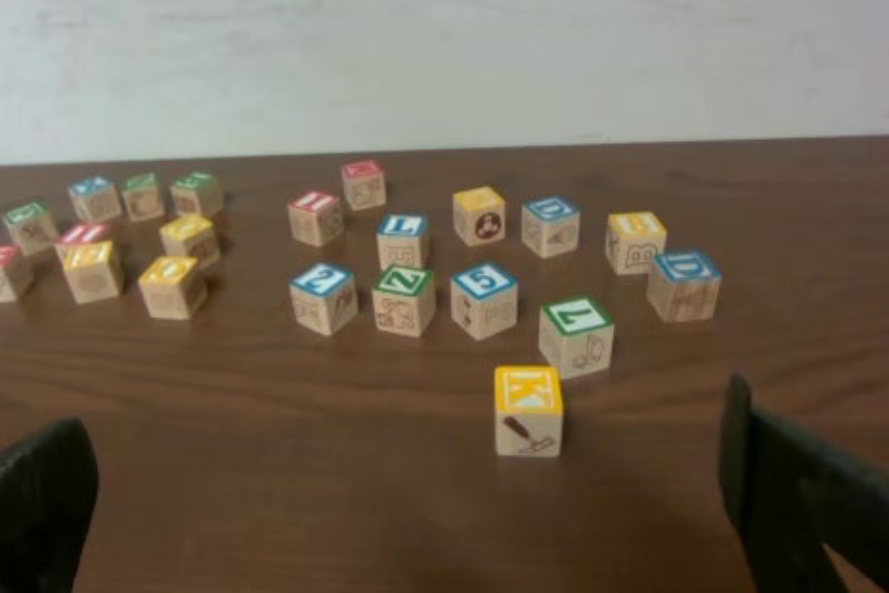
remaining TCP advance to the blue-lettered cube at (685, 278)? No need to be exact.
0.25 metres.
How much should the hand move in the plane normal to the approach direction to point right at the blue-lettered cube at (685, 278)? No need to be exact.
0.17 metres to the right; 0.09 metres down.
